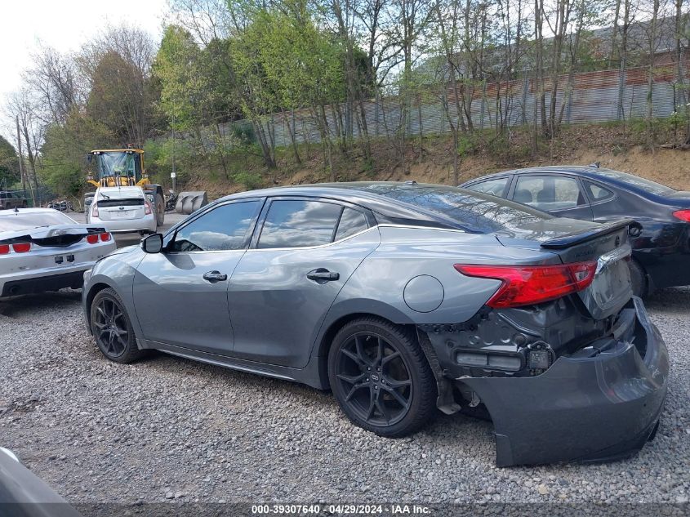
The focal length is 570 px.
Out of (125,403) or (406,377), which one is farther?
(125,403)

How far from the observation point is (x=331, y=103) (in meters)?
25.4

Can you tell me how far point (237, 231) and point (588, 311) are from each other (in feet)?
8.43

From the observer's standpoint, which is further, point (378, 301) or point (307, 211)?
point (307, 211)

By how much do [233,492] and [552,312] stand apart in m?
1.95

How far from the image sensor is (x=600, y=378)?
294cm

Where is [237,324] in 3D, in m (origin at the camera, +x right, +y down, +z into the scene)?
(-0.79, 0.48, 4.18)

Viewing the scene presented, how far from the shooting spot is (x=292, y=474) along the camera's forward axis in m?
3.22

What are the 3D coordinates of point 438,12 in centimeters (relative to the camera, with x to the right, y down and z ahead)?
(300, -793, 1847)

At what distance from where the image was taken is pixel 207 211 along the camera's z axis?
475 centimetres

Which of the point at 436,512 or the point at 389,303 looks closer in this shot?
the point at 436,512

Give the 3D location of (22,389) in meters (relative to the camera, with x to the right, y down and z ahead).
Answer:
(-2.67, 1.08, 4.74)

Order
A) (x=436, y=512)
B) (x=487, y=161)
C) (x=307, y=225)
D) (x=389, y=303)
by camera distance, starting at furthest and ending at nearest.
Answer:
(x=487, y=161), (x=307, y=225), (x=389, y=303), (x=436, y=512)

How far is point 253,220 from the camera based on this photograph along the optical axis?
4.34m

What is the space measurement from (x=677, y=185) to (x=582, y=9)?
592 centimetres

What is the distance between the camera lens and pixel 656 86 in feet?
59.2

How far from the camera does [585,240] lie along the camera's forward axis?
3152 mm

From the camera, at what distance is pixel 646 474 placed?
3010 mm

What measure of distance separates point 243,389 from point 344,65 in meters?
21.4

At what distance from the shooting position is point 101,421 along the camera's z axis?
404 cm

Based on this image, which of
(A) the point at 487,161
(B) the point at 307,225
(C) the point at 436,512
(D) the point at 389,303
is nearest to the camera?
(C) the point at 436,512

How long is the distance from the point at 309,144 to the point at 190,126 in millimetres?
8016

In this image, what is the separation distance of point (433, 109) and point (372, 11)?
503 cm
